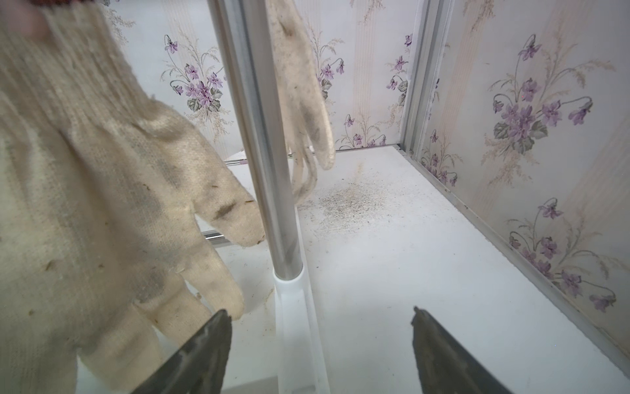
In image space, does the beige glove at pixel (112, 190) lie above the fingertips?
yes
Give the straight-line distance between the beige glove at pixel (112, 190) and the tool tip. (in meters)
0.117 meters
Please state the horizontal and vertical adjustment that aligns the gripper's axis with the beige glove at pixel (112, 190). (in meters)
left: 0.103 meters and up: 0.041 meters
